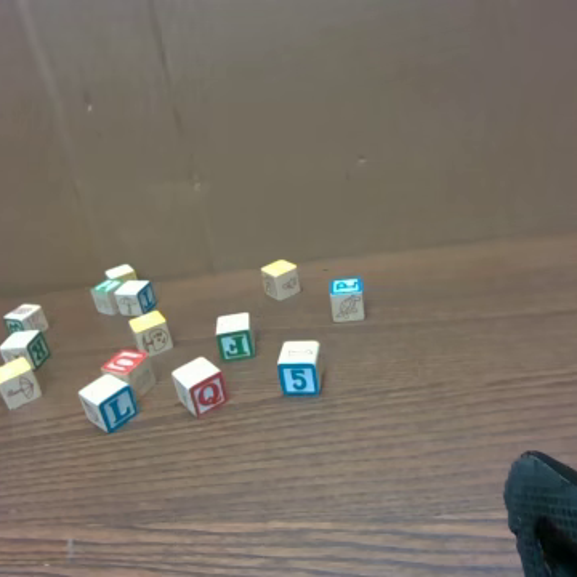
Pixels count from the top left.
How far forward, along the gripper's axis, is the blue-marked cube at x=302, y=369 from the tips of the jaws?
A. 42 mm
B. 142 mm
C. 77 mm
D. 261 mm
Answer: D.
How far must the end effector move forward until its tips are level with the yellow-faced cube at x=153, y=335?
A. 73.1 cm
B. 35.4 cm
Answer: B.
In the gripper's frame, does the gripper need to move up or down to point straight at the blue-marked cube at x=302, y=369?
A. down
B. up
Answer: A.
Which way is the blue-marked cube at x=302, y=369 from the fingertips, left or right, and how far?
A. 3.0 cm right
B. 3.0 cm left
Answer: A.
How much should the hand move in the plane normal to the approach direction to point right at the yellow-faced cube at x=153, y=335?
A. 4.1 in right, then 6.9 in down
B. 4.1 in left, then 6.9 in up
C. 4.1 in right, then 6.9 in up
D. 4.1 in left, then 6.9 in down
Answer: D.
